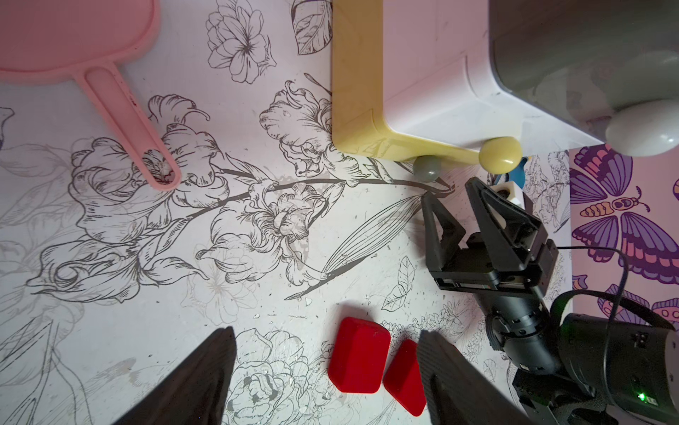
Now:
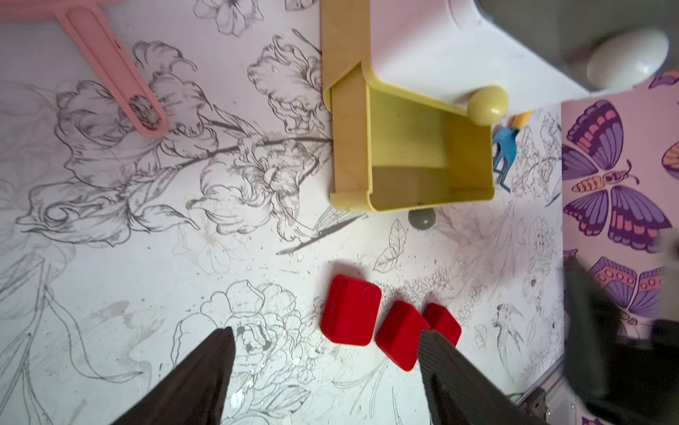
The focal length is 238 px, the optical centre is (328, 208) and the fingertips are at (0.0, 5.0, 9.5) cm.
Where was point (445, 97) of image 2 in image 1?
[457, 143]
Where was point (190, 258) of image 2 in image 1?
[198, 309]
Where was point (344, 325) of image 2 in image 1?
[353, 369]
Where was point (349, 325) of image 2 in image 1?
[358, 368]
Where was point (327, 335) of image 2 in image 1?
[334, 381]
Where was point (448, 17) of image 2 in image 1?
[466, 86]
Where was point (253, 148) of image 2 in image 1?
[263, 194]
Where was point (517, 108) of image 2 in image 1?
[529, 152]
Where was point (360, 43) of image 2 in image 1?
[371, 91]
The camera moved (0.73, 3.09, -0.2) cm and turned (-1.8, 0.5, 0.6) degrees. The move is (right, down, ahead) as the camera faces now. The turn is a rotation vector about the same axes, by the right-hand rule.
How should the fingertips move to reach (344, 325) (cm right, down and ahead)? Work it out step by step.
Match in image 1: (353, 369)
Lens distortion: small, but non-square pixels can throw off triangulation
Estimated depth ≈ 22.6 cm
Right of the camera ≈ 1.5 cm
Down from the camera ≈ 10.4 cm
Offset = (right, down, depth) − fingertips = (1.5, 10.4, 22.6) − (0.0, 5.0, 9.5) = (1.5, 5.4, 13.1) cm
Is that point where the fingertips would close? no
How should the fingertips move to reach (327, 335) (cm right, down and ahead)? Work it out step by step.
Match in image 1: (334, 381)
Lens distortion: small, but non-square pixels can throw off triangulation
Estimated depth ≈ 22.7 cm
Right of the camera ≈ -0.1 cm
Down from the camera ≈ 11.4 cm
Offset = (right, down, depth) − fingertips = (-0.1, 11.4, 22.7) − (0.0, 5.0, 9.5) = (-0.1, 6.4, 13.2) cm
Is that point where the fingertips would close? no
